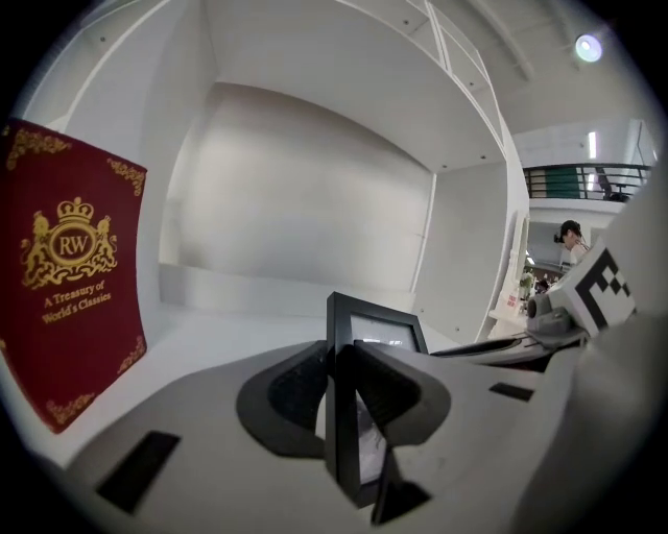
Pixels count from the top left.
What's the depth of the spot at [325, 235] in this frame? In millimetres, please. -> 392mm
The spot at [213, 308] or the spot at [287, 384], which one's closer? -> the spot at [287, 384]
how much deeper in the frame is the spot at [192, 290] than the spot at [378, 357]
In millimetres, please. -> 163mm
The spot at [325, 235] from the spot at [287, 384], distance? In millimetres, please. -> 353mm
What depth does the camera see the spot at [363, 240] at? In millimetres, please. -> 428mm
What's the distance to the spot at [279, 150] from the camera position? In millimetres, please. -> 318mm
